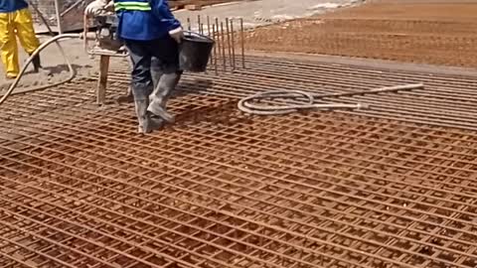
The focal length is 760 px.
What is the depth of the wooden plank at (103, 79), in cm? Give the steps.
Opposite edges: (105, 54), (100, 104)
Physical span ≈ 39.3 cm
Span in the image = √((105 − 100)² + (104 − 54)²) = 50 px
Depth = focal length × physical span / span in the image = 760 × 39.3 / 50 = 597.4 cm
